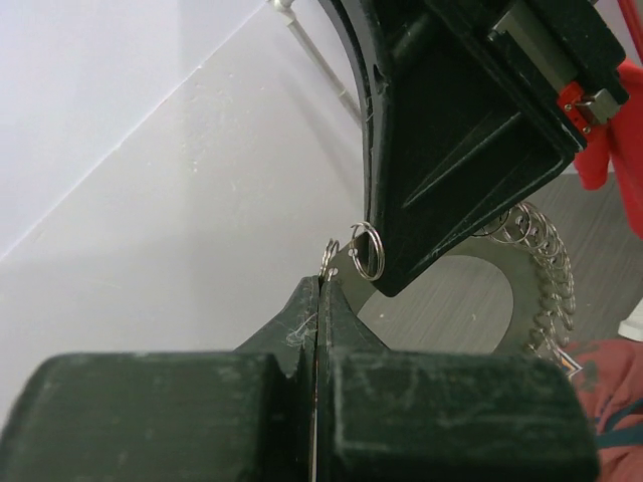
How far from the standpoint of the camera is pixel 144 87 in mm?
692

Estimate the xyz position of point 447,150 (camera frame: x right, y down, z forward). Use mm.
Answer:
(41, -30, 128)

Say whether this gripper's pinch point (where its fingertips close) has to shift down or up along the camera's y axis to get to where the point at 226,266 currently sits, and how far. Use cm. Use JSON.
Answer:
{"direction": "down", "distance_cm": 3.1}

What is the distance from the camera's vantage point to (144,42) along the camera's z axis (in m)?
0.682

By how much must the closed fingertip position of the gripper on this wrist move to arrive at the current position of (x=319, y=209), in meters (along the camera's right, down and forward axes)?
(-0.002, -0.092, 0.731)

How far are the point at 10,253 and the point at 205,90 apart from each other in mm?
432

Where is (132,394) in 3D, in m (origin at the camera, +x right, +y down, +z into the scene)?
(-0.016, 0.012, 0.032)

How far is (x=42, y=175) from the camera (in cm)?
63.9

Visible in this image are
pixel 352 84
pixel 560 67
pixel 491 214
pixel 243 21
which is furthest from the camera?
pixel 352 84

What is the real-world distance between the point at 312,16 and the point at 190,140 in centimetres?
36.5

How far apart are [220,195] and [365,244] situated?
0.673m

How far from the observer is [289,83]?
814 mm

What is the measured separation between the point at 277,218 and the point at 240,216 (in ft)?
0.264

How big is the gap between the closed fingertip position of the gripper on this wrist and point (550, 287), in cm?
10.6

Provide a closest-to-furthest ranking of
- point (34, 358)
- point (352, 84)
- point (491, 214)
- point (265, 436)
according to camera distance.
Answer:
point (265, 436), point (491, 214), point (34, 358), point (352, 84)

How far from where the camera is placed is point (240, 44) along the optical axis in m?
0.758

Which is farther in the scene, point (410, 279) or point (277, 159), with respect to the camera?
point (277, 159)

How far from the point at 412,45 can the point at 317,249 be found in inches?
30.81

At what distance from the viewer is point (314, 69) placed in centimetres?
83.6

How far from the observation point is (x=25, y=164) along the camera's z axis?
2.055 ft

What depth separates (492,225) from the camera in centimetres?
15.3

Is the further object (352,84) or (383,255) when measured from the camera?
(352,84)

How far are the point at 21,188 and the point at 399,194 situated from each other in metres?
0.713

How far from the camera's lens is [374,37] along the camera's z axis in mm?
108

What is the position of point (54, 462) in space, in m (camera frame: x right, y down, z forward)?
(-0.020, 0.016, 0.029)

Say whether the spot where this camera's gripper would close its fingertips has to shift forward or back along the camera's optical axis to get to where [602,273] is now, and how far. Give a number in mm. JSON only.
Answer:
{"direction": "forward", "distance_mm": 403}

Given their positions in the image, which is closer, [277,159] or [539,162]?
[539,162]
